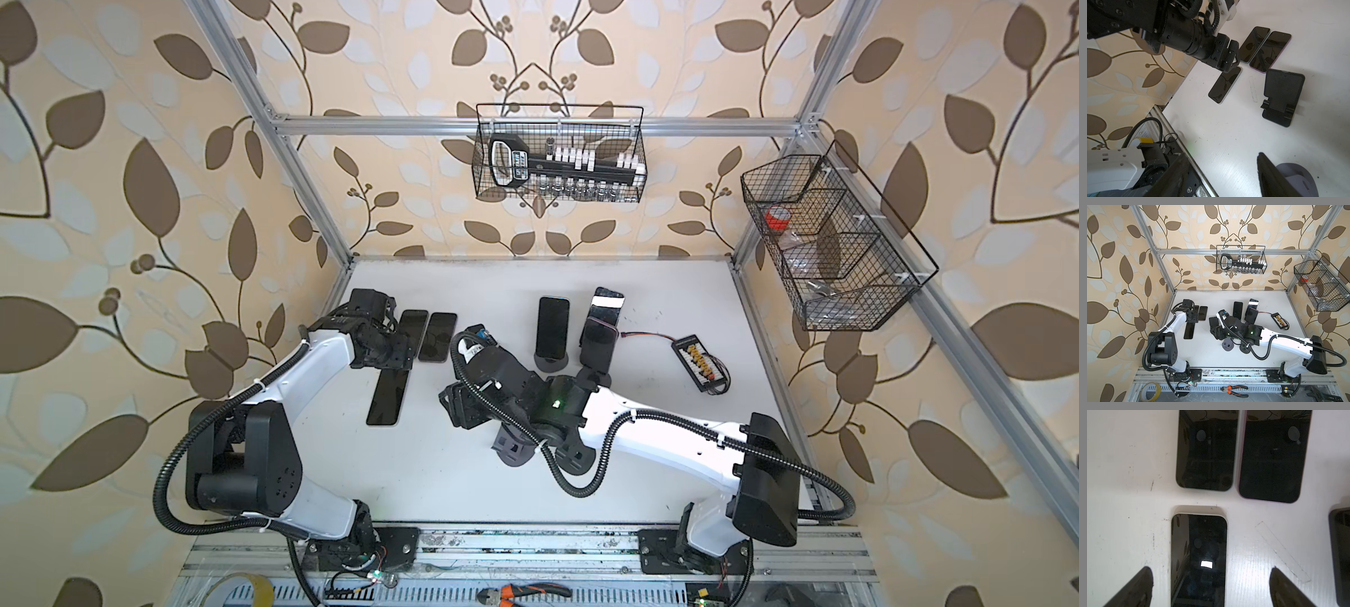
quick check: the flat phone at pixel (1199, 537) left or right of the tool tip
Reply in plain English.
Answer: I'd say left.
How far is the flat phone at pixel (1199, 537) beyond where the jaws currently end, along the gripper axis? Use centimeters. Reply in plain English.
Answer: 7.5 centimeters more.
